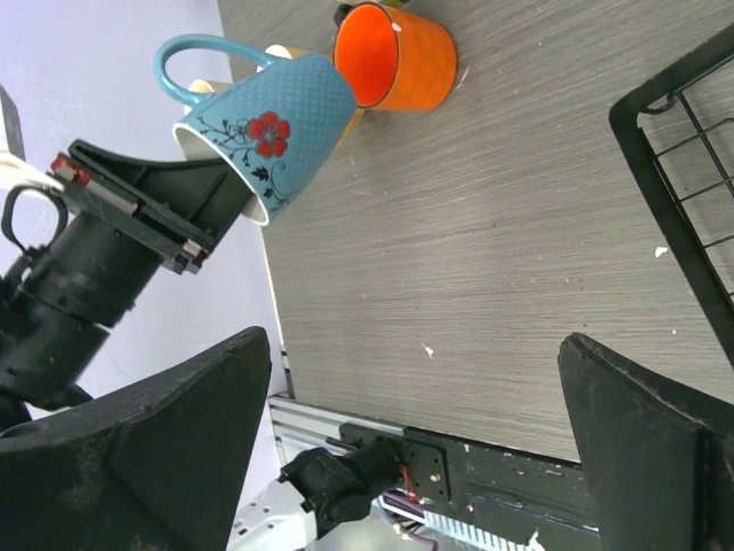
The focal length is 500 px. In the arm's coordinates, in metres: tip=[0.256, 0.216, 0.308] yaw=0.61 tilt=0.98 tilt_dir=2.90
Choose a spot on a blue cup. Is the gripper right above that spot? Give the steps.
Blue cup: pixel (268, 125)
Where the gripper would land: (671, 259)
Gap right in the image ≈ -0.179 m
Gap up in the image ≈ 0.080 m
Image right, in the arm's axes = (cos(yaw), sin(yaw)) = (cos(0.61), sin(0.61)) = (0.820, 0.573)
Image up, in the arm's axes = (-sin(yaw), cos(yaw)) = (-0.573, 0.820)
Move = gap right * image right + gap up * image up = -0.179 * (0.820, 0.573) + 0.080 * (-0.573, 0.820) = (-0.193, -0.037) m
New position = tip + move = (0.256, 0.216) + (-0.193, -0.037) = (0.063, 0.179) m
Length of the move = sqrt((-0.193)^2 + (-0.037)^2) = 0.197 m
Lined up (within 0.02 m)? 0.197 >= 0.02, so no
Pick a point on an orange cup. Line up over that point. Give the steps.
Orange cup: pixel (393, 46)
Where the gripper would land: (671, 259)
Gap right in the image ≈ -0.226 m
Gap up in the image ≈ 0.160 m
Image right, in the arm's axes = (cos(yaw), sin(yaw)) = (cos(0.61), sin(0.61)) = (0.820, 0.573)
Image up, in the arm's axes = (-sin(yaw), cos(yaw)) = (-0.573, 0.820)
Move = gap right * image right + gap up * image up = -0.226 * (0.820, 0.573) + 0.160 * (-0.573, 0.820) = (-0.277, 0.002) m
New position = tip + move = (0.256, 0.216) + (-0.277, 0.002) = (-0.021, 0.218) m
Length of the move = sqrt((-0.277)^2 + 0.002^2) = 0.277 m
Lined up before moving (within 0.02 m)? 0.277 >= 0.02, so no
